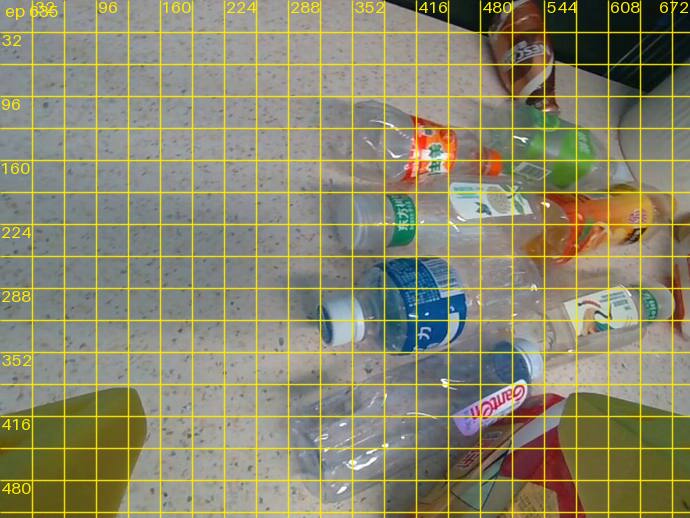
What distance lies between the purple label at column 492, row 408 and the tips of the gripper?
Approximately 19.5 cm.

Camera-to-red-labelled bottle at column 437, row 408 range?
Approximately 24.4 cm.

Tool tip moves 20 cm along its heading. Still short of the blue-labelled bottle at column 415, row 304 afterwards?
No.

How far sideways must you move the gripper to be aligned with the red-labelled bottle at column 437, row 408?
5.0 cm to the right.

